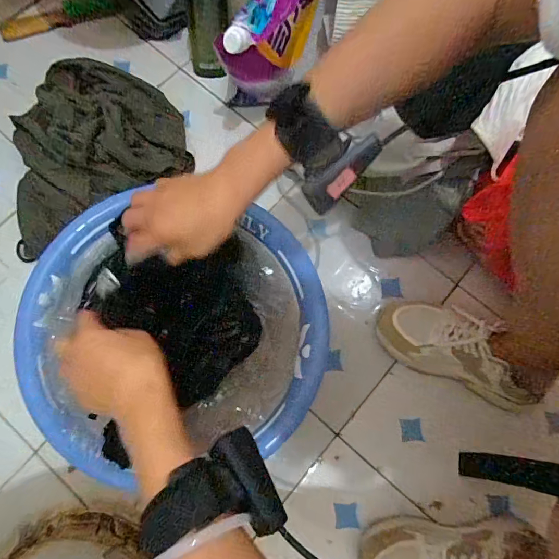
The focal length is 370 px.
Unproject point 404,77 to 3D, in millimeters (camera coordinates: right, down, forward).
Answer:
(97, -160, 328)

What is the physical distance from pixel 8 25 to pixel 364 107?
0.693m

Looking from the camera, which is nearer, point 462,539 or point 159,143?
point 462,539

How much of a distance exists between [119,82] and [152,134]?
92mm

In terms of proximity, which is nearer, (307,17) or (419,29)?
(419,29)

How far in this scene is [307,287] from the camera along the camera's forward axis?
48.0cm

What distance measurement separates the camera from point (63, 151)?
19.81 inches

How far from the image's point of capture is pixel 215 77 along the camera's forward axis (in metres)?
0.690

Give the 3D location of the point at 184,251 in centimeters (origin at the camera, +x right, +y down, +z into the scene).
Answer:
(-8.6, -2.3, 32.9)

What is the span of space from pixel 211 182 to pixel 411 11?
0.183 metres

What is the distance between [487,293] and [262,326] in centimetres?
36.0

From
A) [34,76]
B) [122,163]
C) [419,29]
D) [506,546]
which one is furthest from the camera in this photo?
[34,76]

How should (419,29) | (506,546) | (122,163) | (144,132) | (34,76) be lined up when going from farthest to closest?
(34,76) → (144,132) → (122,163) → (506,546) → (419,29)

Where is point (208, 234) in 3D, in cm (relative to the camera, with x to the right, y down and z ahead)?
(-6.3, -3.8, 31.9)

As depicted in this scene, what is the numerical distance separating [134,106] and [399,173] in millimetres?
411

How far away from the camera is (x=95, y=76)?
570 mm

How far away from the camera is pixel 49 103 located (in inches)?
21.23

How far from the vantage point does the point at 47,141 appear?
0.510m

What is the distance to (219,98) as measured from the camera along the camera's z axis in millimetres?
679

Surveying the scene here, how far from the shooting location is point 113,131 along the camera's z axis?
0.526m

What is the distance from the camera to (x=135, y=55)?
0.699 metres

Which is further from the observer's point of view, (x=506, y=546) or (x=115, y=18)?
(x=115, y=18)

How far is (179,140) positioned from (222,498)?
1.827ft
